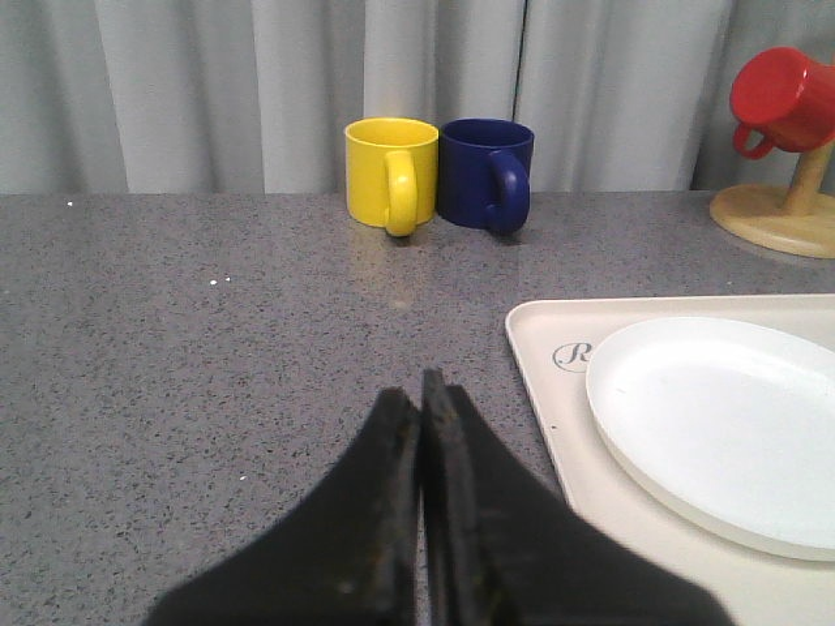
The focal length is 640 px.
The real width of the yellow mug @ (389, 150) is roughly 8 cm.
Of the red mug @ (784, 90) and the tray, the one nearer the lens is the tray.
